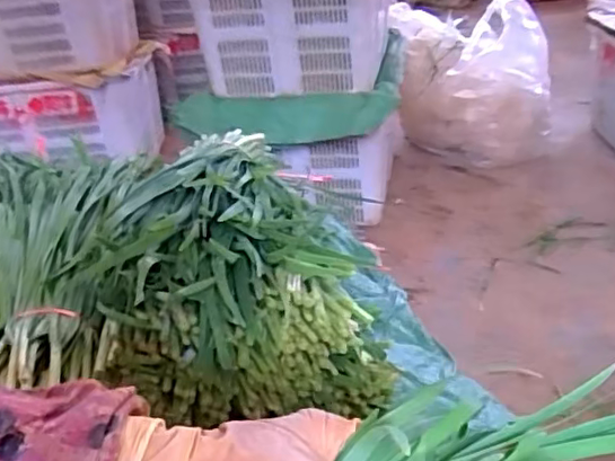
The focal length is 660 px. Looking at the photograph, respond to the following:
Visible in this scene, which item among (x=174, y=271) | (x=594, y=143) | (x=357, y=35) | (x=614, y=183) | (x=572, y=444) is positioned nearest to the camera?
(x=572, y=444)

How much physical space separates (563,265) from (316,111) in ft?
2.075

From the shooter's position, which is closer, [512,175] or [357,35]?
[357,35]

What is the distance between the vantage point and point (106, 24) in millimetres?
1766

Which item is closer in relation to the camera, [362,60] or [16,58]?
[362,60]

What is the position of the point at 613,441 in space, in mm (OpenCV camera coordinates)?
(139, 96, 287)

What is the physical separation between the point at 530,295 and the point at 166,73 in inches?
60.46

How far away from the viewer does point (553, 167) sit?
176.0 centimetres

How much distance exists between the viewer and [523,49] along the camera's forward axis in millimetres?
1722

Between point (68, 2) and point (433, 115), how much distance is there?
0.983 meters

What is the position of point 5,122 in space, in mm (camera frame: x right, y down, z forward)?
(-798, -287, 1820)

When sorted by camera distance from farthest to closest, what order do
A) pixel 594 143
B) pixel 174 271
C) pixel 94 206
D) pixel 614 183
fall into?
1. pixel 594 143
2. pixel 614 183
3. pixel 94 206
4. pixel 174 271

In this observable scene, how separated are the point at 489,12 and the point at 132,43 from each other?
0.984 m

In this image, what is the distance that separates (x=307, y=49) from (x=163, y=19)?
952mm

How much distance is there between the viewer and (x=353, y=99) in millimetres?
1432

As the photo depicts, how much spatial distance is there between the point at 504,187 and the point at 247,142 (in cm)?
103.7

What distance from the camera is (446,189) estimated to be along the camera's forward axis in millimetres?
1714

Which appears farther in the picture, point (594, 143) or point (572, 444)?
point (594, 143)

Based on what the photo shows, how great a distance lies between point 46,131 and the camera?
1848mm

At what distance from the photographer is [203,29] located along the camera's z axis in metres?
1.424

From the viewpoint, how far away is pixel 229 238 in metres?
0.526

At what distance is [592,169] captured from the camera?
5.579 ft

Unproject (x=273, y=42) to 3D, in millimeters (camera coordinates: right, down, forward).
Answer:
(-71, -405, 1426)
